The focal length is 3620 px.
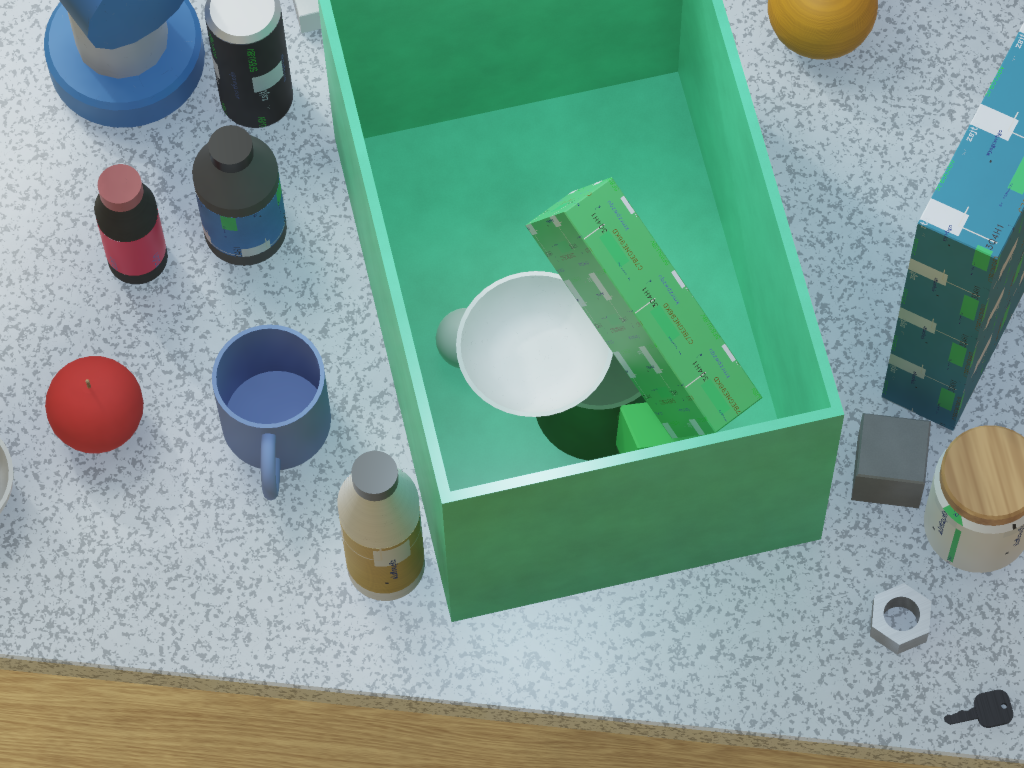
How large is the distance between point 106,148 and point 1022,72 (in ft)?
2.254

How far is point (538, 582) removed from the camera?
242.8 cm

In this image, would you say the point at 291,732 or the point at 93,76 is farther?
the point at 291,732

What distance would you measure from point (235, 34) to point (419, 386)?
341mm

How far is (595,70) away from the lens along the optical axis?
8.502ft

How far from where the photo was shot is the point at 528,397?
241.7 centimetres

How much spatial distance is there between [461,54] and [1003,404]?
1.475 ft

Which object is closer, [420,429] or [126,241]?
[420,429]

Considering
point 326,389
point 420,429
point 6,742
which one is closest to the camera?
point 420,429

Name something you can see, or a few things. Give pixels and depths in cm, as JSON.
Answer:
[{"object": "mug", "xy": [272, 400], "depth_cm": 252.2}, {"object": "bottle", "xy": [381, 528], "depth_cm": 235.2}]

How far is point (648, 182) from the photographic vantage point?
258.7 centimetres

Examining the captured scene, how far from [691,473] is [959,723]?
27.8 centimetres

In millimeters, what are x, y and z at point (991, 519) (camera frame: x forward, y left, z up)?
(2380, -315, -89)

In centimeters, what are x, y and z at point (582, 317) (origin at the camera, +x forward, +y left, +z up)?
(242.7, -4.7, 4.5)

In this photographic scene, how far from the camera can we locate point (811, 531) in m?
2.462

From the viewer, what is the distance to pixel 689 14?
250.9cm

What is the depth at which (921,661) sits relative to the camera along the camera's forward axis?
96.25 inches

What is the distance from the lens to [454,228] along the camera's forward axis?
2.574 m
